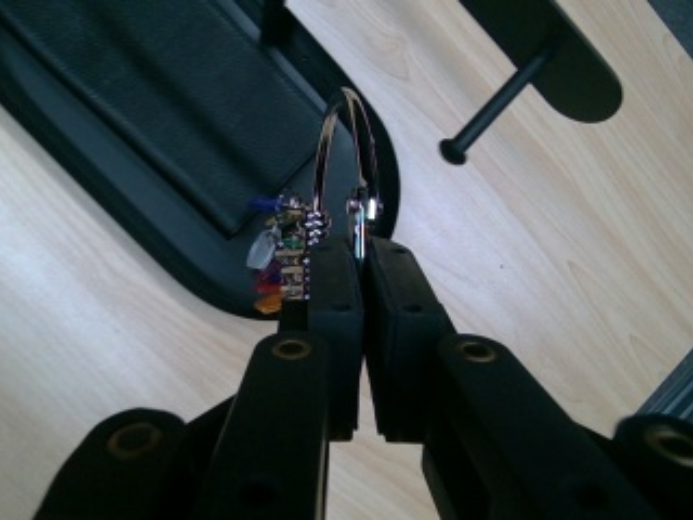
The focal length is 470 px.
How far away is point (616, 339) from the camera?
0.361 meters

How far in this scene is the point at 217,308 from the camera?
294mm

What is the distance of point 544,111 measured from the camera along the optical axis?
1.111 feet

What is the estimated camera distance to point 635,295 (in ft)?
1.190

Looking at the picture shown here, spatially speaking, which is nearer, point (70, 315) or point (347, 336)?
point (347, 336)

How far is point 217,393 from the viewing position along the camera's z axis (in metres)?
0.299

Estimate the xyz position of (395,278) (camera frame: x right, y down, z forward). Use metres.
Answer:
(0.009, 0.004, 0.093)

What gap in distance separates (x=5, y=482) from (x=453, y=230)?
1.072 ft

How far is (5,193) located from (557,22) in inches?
11.60

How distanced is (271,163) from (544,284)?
0.211 m

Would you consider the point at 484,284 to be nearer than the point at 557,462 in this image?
No

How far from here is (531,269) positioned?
1.127ft

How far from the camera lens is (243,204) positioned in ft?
0.969

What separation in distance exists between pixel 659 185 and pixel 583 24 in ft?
0.426

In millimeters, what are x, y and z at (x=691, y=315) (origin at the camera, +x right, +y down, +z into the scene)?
(263, 42, 375)

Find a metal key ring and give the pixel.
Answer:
[343, 163]

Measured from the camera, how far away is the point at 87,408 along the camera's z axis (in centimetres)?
28.1

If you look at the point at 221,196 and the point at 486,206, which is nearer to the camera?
the point at 221,196
